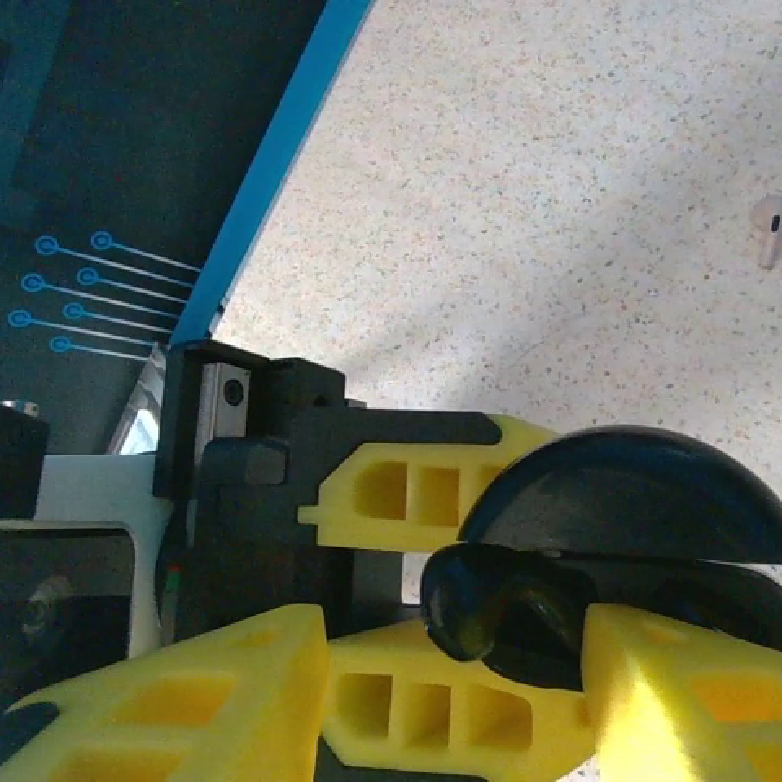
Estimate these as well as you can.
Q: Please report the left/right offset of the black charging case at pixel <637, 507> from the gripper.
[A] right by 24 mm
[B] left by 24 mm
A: [A] right by 24 mm
